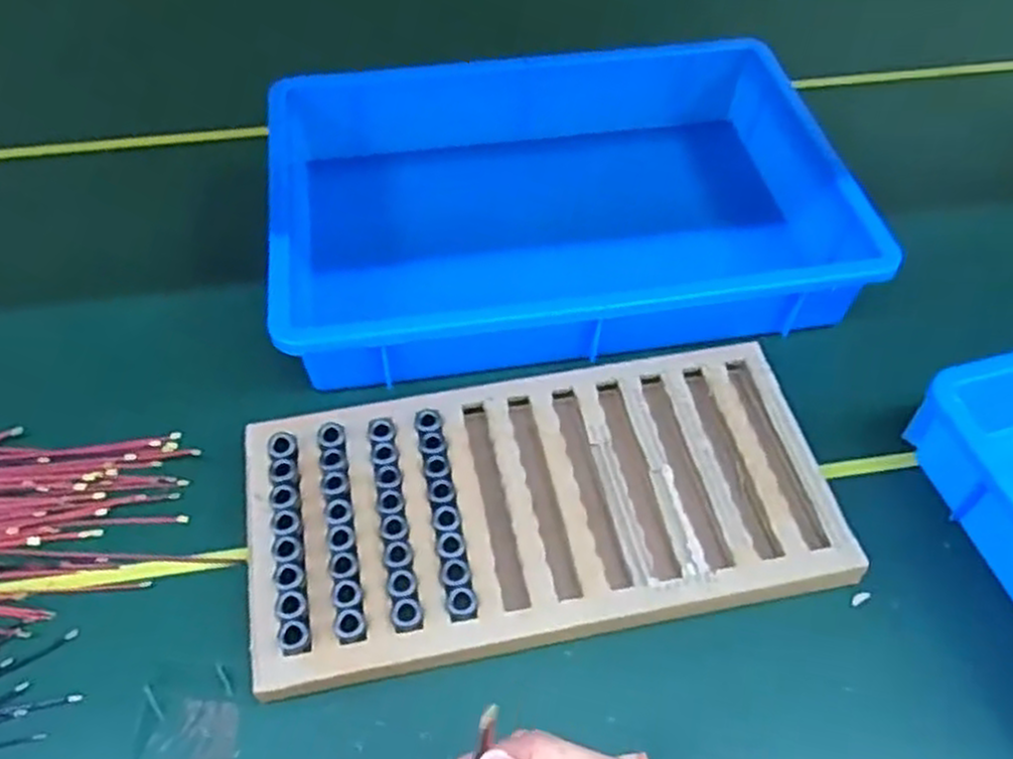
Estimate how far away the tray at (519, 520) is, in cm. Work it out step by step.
Edge pixels: (249, 570), (817, 458)
True size ≈ 36.8 cm
Apparent size = √((817 − 249)² + (570 − 458)²) = 579 px
Focal length ≈ 790 px
Depth = focal length × true size ÷ apparent size = 790 × 36.8 ÷ 579 = 50.2 cm
